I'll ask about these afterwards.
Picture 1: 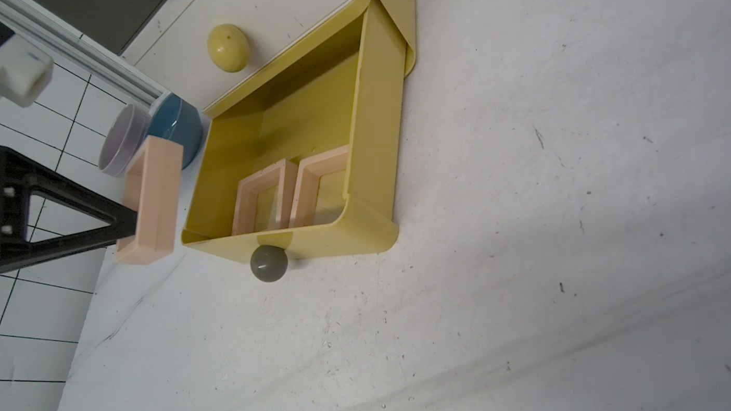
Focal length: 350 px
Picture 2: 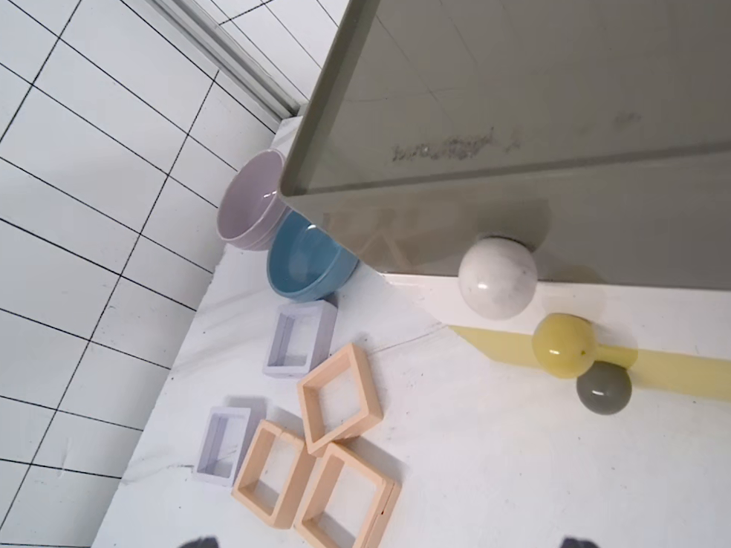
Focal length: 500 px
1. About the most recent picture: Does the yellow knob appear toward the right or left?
right
